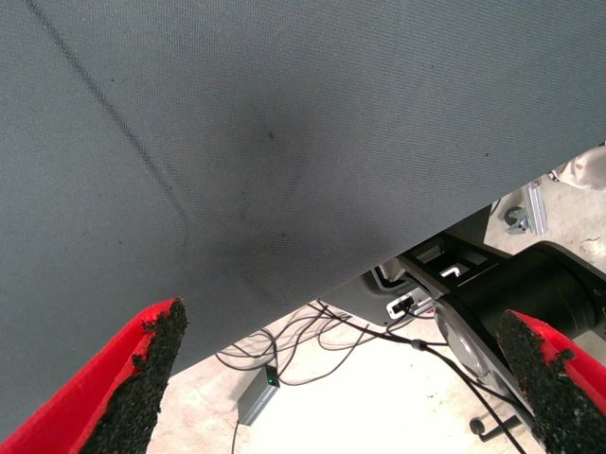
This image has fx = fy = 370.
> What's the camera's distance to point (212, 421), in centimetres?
approximately 139.4 cm
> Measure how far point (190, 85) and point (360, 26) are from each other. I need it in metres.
approximately 0.070 m
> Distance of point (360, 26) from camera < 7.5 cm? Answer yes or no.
no
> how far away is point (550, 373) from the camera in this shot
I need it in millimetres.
approximately 77 mm
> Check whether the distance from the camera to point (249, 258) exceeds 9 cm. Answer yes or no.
yes
